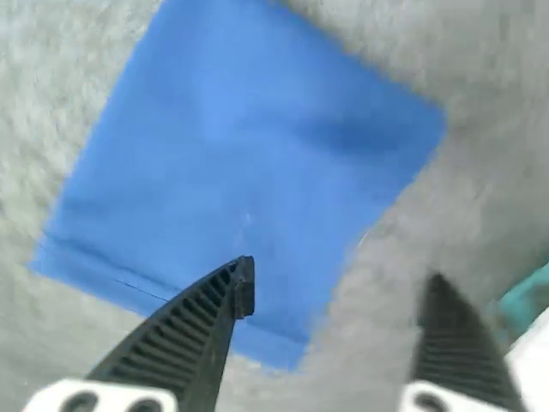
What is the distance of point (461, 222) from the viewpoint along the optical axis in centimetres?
21.8

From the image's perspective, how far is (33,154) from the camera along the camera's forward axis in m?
0.218

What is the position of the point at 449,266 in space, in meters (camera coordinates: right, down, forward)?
(0.096, 0.035, 0.223)

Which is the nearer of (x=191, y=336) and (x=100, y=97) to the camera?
(x=191, y=336)

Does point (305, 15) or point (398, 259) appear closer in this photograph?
point (305, 15)

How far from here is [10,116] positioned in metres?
0.214

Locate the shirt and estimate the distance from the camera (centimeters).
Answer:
[241,180], 21.8 centimeters

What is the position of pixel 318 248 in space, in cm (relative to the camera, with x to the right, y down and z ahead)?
(2.0, 2.4, 22.4)

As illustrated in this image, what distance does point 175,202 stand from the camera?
22.2 cm

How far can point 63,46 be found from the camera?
206 millimetres

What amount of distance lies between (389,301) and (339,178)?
8.0 cm

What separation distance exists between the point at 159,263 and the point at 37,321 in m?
0.088

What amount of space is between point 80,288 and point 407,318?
0.197m

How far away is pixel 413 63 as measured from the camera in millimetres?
203

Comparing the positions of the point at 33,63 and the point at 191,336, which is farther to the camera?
the point at 33,63

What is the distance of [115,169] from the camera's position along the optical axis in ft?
0.718

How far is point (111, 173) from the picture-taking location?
0.219 metres

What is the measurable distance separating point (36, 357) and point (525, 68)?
33.1 cm
